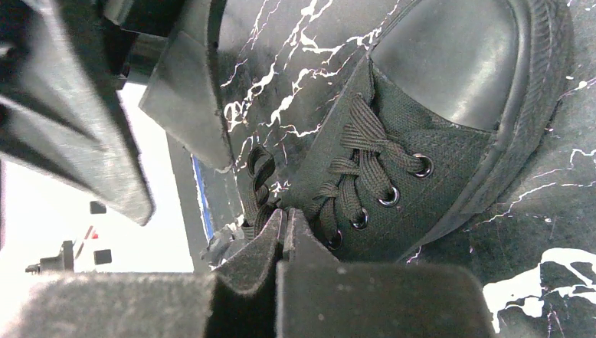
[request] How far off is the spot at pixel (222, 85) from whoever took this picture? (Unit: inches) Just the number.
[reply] 13
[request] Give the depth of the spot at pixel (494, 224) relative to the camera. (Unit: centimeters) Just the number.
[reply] 14
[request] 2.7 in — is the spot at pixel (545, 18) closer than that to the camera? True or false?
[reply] False
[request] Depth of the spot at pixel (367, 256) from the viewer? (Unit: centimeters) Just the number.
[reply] 14
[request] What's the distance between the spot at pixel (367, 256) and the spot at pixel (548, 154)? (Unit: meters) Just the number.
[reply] 0.08
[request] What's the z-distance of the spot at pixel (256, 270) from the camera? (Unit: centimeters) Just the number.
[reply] 8
